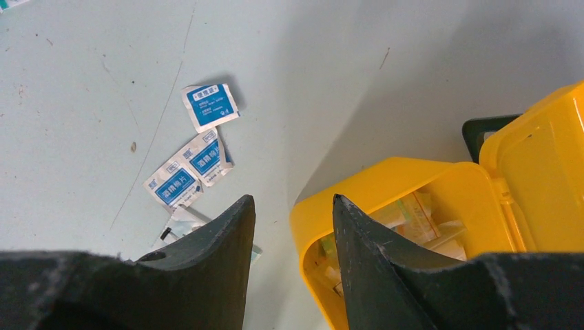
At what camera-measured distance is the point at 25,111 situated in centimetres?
28.6

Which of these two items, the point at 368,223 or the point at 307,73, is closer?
the point at 368,223

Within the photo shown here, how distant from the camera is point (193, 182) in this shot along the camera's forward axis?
0.312 meters

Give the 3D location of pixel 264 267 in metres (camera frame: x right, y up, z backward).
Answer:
(-0.033, -0.114, -0.333)

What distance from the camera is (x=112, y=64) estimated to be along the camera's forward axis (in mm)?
291

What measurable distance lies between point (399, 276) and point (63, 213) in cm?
35.5

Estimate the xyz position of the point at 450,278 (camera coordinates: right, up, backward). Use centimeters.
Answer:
(2.3, -1.7, -4.3)

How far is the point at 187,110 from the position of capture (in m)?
0.303

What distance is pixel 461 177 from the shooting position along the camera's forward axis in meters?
0.241

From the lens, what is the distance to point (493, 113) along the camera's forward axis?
347mm

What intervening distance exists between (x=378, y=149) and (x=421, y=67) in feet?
0.339

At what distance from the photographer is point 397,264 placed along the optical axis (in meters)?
0.063

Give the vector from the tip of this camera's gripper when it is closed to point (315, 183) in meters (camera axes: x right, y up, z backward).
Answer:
(0.023, -0.002, -0.180)

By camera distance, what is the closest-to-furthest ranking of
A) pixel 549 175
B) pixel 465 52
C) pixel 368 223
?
1. pixel 368 223
2. pixel 549 175
3. pixel 465 52

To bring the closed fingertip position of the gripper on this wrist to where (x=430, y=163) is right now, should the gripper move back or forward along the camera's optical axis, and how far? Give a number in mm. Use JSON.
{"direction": "forward", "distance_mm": 96}

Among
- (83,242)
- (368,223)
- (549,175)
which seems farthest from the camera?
(83,242)

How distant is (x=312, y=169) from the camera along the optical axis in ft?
1.074

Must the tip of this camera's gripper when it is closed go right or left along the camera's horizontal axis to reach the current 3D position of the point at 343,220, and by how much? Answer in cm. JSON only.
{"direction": "right", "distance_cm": 2.0}

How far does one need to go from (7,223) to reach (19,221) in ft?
0.035

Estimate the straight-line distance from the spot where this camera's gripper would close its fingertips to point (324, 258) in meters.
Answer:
0.155

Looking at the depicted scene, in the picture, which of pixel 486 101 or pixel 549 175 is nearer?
pixel 549 175

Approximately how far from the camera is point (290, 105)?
31.7cm

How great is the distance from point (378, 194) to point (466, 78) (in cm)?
21.1

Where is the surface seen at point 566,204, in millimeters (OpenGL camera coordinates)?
(268, -38, -289)

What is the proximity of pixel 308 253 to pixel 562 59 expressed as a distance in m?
0.387

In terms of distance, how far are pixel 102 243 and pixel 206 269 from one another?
307 mm
